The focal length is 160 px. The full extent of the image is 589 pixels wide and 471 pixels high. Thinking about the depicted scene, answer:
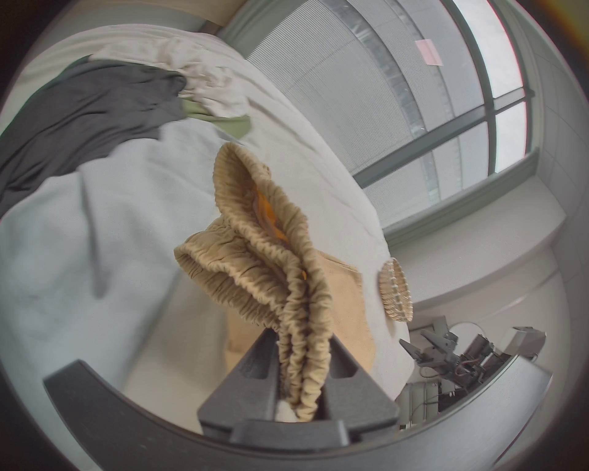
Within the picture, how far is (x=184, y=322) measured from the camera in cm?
11.0

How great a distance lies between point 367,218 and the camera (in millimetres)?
890

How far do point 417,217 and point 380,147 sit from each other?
0.884 meters

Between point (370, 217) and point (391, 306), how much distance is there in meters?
0.677

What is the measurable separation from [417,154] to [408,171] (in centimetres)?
19.3

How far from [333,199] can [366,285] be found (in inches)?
11.84

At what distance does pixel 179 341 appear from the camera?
100 millimetres

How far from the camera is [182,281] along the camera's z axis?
12.6 centimetres

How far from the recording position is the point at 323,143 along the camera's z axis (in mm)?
946

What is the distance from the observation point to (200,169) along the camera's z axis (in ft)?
0.537

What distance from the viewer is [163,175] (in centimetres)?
12.3

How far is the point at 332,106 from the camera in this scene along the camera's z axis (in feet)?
2.992

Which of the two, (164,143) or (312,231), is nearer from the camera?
(164,143)

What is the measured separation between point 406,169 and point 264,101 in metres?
1.337

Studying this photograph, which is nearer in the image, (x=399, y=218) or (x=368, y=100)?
(x=368, y=100)

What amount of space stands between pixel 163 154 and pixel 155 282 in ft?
0.414

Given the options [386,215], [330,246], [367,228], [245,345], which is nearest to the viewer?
[245,345]

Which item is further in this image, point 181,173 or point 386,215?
point 386,215

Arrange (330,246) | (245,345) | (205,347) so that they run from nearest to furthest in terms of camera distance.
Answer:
(205,347) < (245,345) < (330,246)

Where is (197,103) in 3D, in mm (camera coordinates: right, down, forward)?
(-154, -211, 182)

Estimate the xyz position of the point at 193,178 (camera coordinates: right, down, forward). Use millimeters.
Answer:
(-113, -64, 156)

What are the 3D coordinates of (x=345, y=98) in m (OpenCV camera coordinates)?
(0.361, -0.962, 0.863)

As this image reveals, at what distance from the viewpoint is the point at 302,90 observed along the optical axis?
828mm
